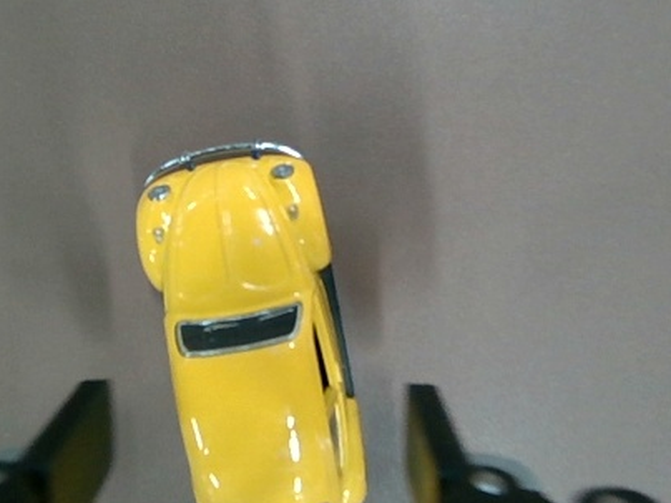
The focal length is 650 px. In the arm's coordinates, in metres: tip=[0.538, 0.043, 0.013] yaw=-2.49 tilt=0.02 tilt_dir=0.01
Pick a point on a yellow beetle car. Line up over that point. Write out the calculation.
Yellow beetle car: pixel (251, 347)
Where the gripper would land: (264, 409)
Offset right in the picture ≈ -0.002 m
Offset up in the picture ≈ 0.023 m
Picture right, in the arm's axes = (cos(yaw), sin(yaw)) = (cos(-2.49), sin(-2.49)) = (-0.795, -0.606)
Picture up, in the arm's axes = (-sin(yaw), cos(yaw)) = (0.606, -0.795)
Move = offset right × picture right + offset up × picture up = -0.002 × (-0.795, -0.606) + 0.023 × (0.606, -0.795) = (0.016, -0.017) m
Goal = tip + move = (0.538, 0.043) + (0.016, -0.017) = (0.554, 0.026) m
Distance to move = √(0.016² + (-0.017)²) = 0.023 m
Lined up to begin with (within 0.02 m)? 0.023 ≥ 0.02, so no
